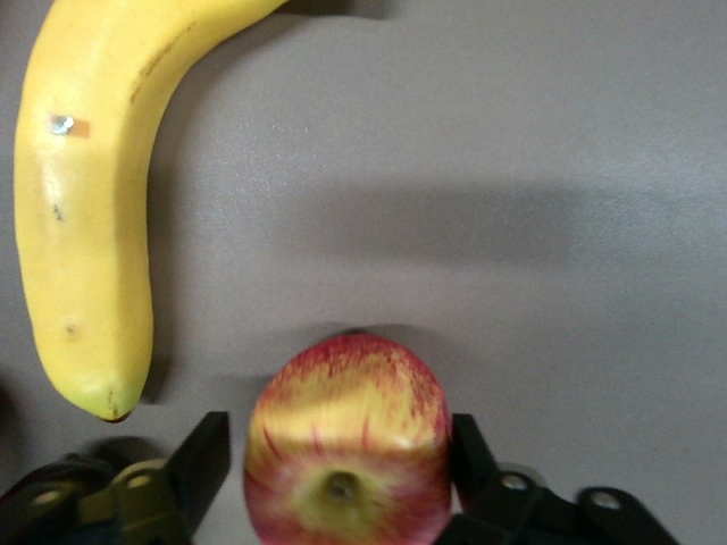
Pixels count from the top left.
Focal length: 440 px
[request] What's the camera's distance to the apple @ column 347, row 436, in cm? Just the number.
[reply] 12.0
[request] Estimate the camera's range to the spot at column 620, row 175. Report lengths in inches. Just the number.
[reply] 6.6
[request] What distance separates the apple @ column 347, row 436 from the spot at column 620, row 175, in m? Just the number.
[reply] 0.140
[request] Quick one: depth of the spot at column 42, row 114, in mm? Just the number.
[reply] 131
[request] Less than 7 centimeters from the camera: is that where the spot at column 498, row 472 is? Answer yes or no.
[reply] No
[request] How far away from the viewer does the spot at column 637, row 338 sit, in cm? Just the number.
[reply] 17.8
